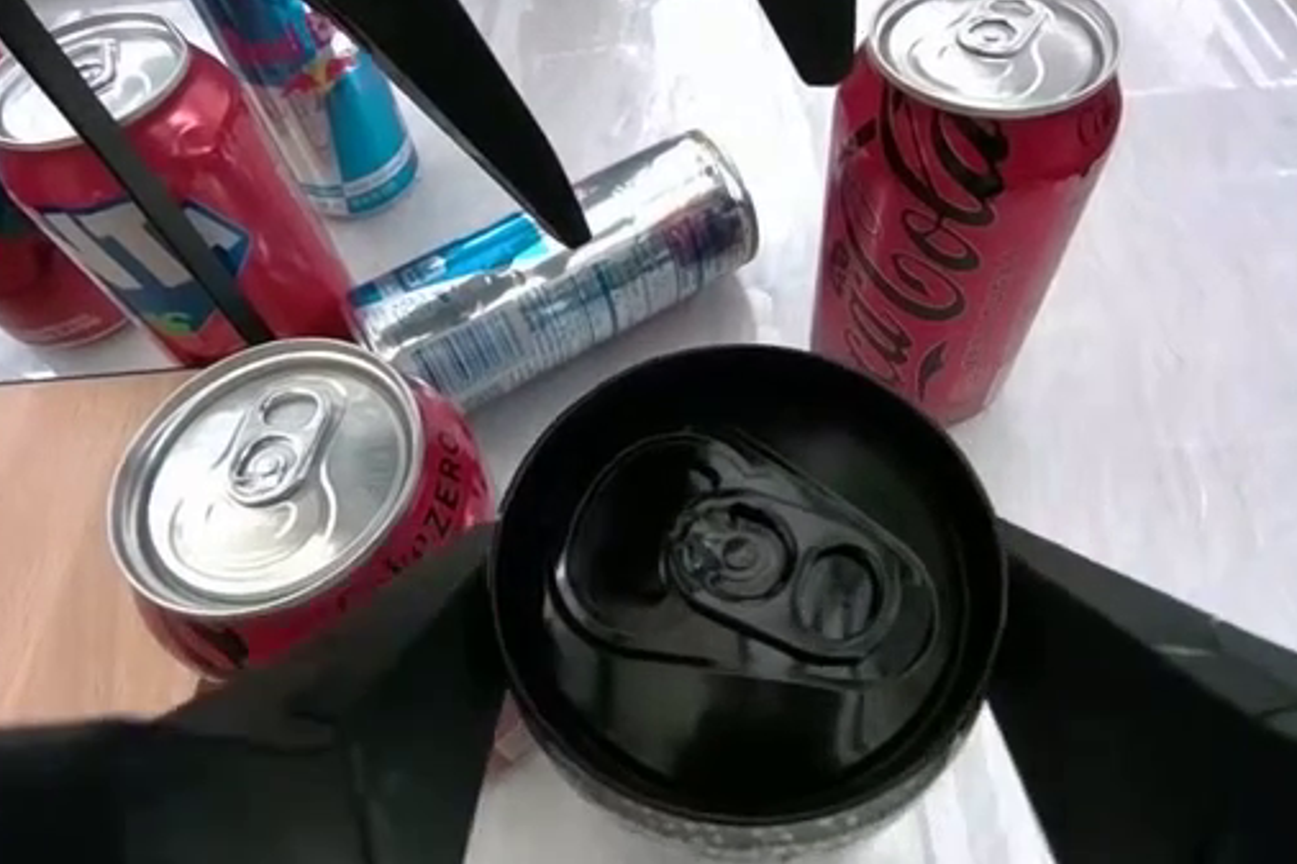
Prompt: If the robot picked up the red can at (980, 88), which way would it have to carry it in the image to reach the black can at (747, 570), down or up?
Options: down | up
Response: down

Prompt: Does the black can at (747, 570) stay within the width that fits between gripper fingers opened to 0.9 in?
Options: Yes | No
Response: No

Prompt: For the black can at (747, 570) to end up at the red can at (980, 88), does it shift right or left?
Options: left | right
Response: right

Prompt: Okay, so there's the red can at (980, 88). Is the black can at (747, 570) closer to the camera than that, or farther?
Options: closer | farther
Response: closer

